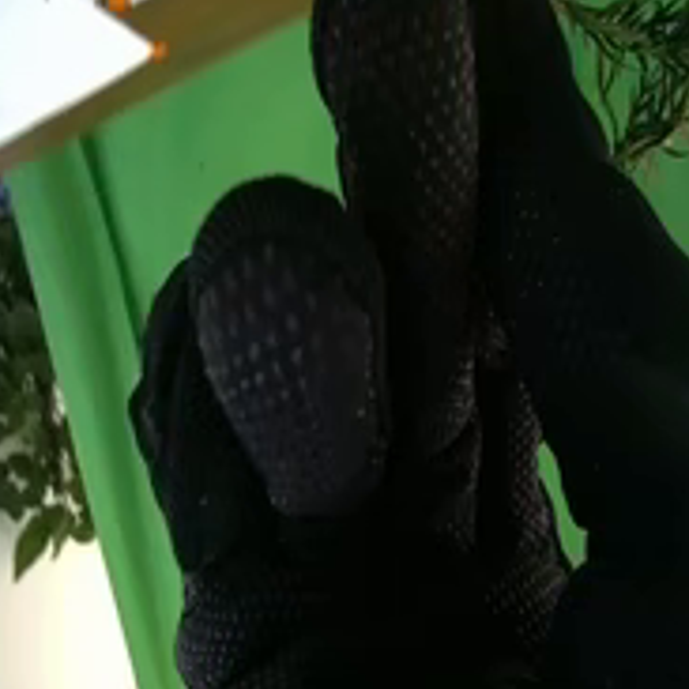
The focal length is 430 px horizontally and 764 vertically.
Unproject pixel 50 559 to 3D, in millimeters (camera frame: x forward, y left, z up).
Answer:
(2972, 1952, -800)

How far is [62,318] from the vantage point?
1291 millimetres

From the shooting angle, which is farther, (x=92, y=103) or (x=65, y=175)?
(x=65, y=175)

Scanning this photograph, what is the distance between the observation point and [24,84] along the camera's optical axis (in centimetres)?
28.6

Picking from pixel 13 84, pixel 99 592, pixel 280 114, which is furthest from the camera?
pixel 99 592

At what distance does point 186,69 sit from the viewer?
0.365 metres

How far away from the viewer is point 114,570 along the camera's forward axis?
140.3 cm

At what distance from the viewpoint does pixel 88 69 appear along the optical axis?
0.995ft

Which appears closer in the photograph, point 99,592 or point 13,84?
point 13,84

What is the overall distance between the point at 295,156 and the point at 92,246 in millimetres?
638

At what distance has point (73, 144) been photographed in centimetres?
126.2

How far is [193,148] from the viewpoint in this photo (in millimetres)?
1226

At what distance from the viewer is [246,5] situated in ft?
1.054

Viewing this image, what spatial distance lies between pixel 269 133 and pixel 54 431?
2.426m

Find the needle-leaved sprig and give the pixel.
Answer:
(668, 50)

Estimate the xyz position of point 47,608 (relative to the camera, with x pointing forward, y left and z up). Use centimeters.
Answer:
(293.4, 194.5, -96.8)

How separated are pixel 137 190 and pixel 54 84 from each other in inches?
41.89

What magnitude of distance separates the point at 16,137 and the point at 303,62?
0.902m
